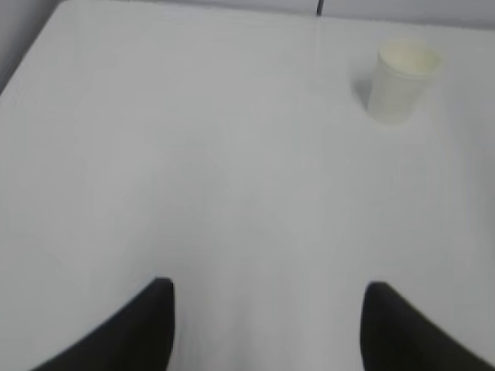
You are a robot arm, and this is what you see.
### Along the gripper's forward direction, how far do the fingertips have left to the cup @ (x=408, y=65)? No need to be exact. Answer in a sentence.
The fingertips would draw level with the cup @ (x=408, y=65) after a forward move of 41 centimetres.

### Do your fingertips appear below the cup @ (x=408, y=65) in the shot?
Yes.

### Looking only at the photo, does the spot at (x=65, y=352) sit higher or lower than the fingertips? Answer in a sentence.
The spot at (x=65, y=352) is lower in the photo.

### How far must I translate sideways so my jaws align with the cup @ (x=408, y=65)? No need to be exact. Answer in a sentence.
Centering the tool tip on the cup @ (x=408, y=65) calls for a sideways translation of 16 centimetres right.

